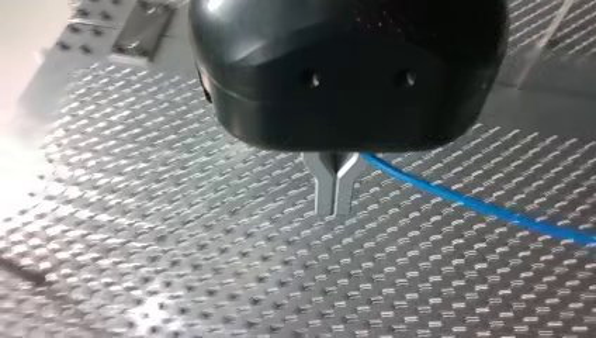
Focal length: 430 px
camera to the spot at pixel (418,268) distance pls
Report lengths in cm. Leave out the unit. 38.6
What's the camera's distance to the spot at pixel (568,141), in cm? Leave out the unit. 45.5
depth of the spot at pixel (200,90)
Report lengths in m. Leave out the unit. 0.488
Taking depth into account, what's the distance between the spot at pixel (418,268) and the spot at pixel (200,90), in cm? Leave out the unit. 30.4
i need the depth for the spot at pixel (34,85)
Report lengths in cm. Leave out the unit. 49.1
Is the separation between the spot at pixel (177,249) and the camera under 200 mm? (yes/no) no
